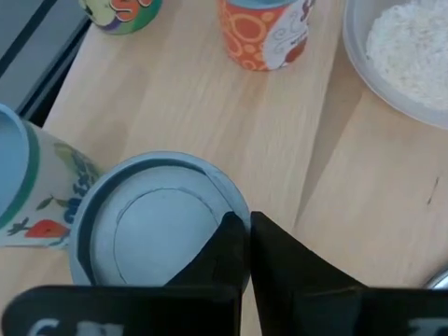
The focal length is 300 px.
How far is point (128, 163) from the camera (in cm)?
11.7
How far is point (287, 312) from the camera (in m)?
0.063
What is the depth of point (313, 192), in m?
0.227
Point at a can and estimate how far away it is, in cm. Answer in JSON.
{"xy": [263, 23], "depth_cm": 17.0}
